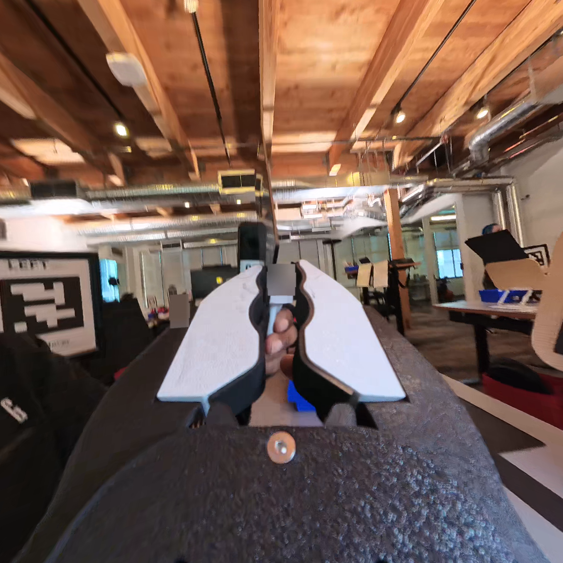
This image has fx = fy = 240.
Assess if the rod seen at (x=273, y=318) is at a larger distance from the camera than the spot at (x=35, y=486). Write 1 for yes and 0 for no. 0
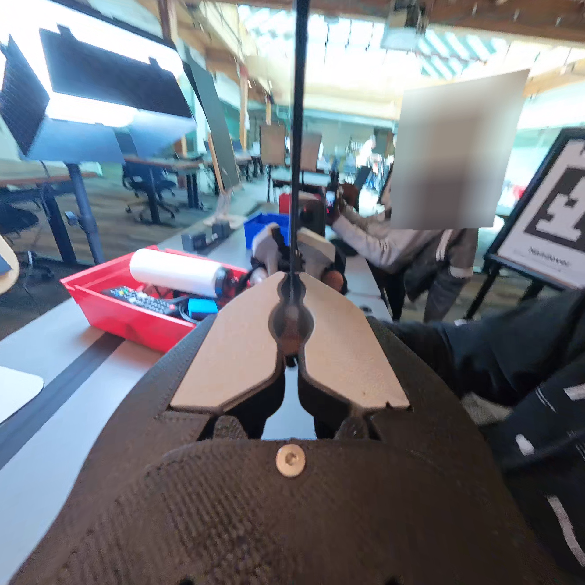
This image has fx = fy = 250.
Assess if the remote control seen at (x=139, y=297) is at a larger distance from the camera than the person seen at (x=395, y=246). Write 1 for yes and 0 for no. 0
